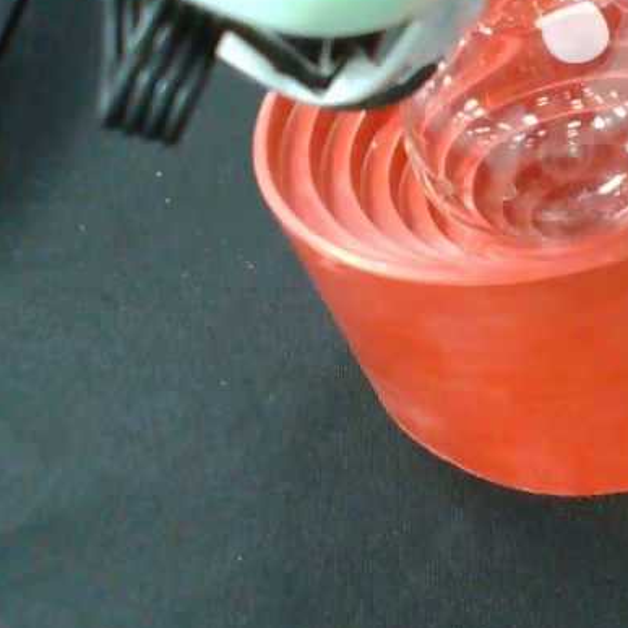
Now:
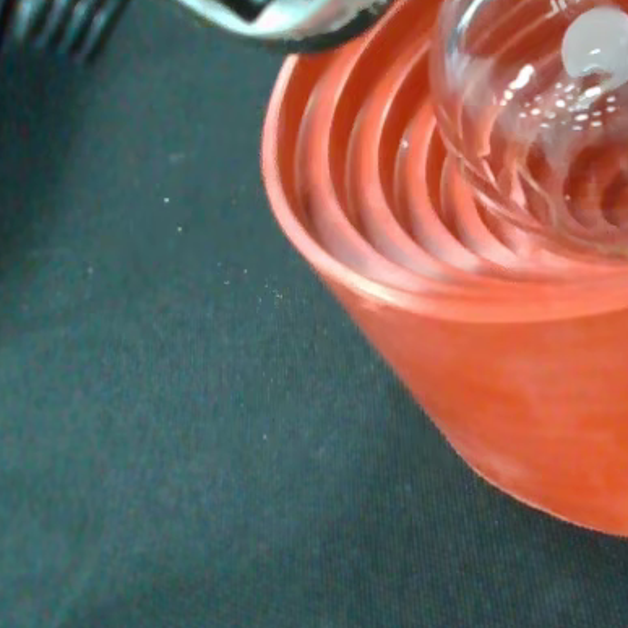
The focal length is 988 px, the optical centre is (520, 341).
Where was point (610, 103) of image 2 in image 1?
[542, 135]
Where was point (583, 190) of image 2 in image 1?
[516, 200]
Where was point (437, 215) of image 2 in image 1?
[394, 206]
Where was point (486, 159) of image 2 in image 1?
[443, 168]
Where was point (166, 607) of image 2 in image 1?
[119, 513]
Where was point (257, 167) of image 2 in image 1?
[247, 148]
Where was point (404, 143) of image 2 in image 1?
[374, 145]
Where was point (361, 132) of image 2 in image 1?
[338, 130]
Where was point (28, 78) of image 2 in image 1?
[42, 51]
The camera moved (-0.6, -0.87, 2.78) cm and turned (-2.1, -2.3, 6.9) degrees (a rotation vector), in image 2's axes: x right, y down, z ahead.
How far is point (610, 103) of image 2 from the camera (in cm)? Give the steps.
Same point in image 1: (542, 135)
Lens distortion: small
Corrected for the turn = (542, 135) rotated by (2.1, 2.3, -6.9) degrees = (555, 93)
Shift in x = 555 − 610 = -55 px
Pixels from centre = 555 − 520 = 35 px
Depth = (focal length × move right − pixels from centre × move ahead) ÷ shift = (988 × (-0.6) − 35 × 2.78) ÷ (-55) = (-592.8 − 97.3) ÷ (-55) = -690.1 ÷ (-55) = 12.5 cm
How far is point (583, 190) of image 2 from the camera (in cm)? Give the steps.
Same point in image 1: (516, 200)
Lens distortion: small
Corrected for the turn = (516, 200) rotated by (2.1, 2.3, -6.9) degrees = (536, 162)
Shift in x = 536 − 583 = -47 px
Pixels from centre = 536 − 520 = 16 px
Depth = (focal length × move right − pixels from centre × move ahead) ÷ shift = (988 × (-0.6) − 16 × 2.78) ÷ (-47) = (-592.8 − 44.48) ÷ (-47) = -637.28 ÷ (-47) = 13.6 cm
